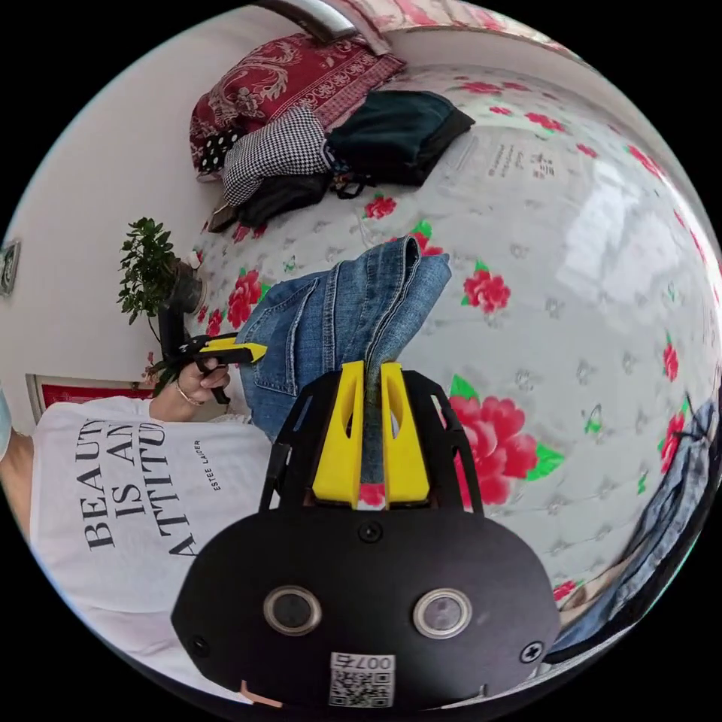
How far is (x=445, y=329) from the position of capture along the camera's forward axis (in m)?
0.483

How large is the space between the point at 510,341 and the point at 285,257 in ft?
2.758

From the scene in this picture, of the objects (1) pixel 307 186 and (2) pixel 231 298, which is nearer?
(1) pixel 307 186

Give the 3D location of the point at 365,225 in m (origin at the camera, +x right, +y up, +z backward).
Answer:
(0.011, 0.473, -0.608)

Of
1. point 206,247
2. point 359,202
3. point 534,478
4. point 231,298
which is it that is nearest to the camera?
point 534,478

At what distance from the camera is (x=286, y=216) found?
79.8cm

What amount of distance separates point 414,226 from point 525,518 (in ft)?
2.775

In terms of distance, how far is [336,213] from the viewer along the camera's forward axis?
2.196 feet

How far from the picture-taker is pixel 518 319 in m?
0.404

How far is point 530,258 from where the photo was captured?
1.273ft

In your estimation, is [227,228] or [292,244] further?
[227,228]

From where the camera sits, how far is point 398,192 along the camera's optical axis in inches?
22.17

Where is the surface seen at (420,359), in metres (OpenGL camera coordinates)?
(0.141, 0.020, -0.505)

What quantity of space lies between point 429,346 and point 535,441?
343 mm

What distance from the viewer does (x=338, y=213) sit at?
0.664m

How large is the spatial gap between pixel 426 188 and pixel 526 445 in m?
0.787

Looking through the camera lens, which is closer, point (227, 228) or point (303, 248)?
point (303, 248)

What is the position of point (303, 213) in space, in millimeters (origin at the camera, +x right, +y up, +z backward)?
(-257, 671, -752)

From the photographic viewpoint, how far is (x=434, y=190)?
0.508m

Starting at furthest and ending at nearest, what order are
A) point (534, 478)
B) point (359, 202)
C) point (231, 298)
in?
point (231, 298)
point (359, 202)
point (534, 478)

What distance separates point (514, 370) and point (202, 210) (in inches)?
88.94

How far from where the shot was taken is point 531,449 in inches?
14.41

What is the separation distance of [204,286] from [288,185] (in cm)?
89.5
